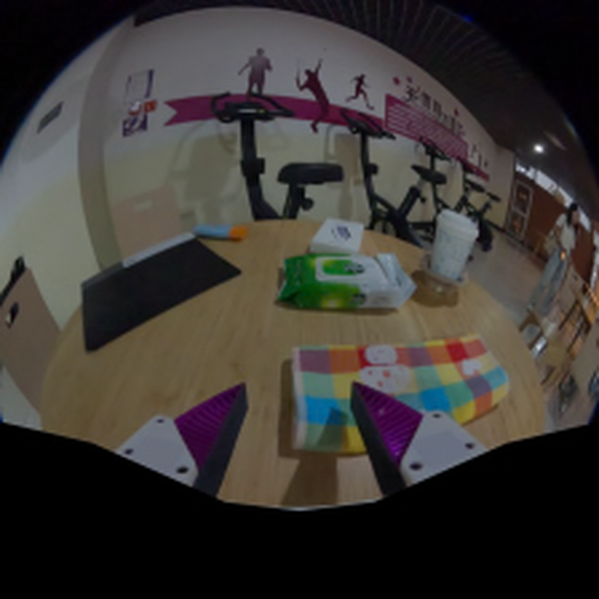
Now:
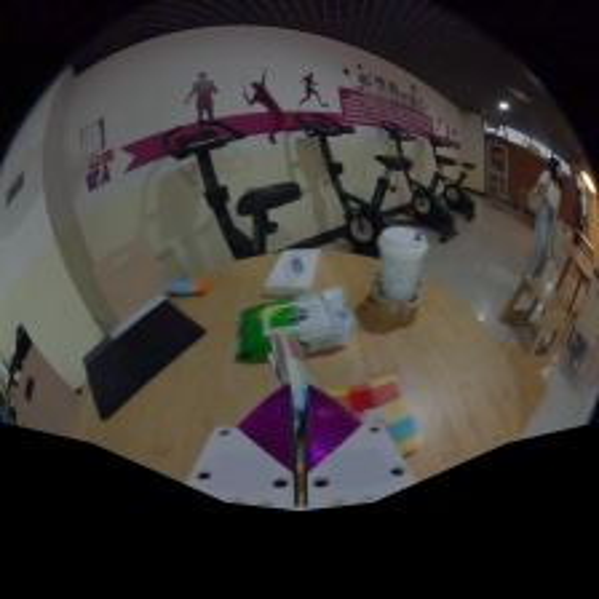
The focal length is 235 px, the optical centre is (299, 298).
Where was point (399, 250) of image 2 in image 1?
[457, 227]
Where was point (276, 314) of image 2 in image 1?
[330, 264]
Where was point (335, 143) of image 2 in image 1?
[374, 145]
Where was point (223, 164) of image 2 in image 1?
[263, 139]
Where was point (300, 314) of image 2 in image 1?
[357, 268]
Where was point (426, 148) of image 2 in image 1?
[457, 172]
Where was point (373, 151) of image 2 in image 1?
[408, 161]
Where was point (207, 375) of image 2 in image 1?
[239, 314]
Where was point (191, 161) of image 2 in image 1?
[233, 128]
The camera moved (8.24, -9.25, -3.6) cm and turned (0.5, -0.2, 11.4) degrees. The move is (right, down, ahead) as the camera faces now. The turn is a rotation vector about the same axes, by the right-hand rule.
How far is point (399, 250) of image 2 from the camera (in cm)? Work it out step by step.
Same point in image 1: (457, 227)
Lens distortion: too large to triangulate
Estimated depth ≈ 36.1 cm
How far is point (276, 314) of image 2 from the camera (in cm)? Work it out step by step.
Same point in image 1: (330, 264)
Lens distortion: small
Without the rotation = (330, 264) rotated by (-0.5, 0.2, -11.4) degrees = (324, 261)
Shift in y = 261 − 314 = -53 px
Pixels from centre = 261 − 298 = -37 px
Depth = (focal length × move down − pixels from centre × move ahead) ÷ shift = (235 × (-9.25) − (-37) × (-3.6)) ÷ (-53) = (-2173.75 − 133.2) ÷ (-53) = -2306.95 ÷ (-53) = 43.5 cm
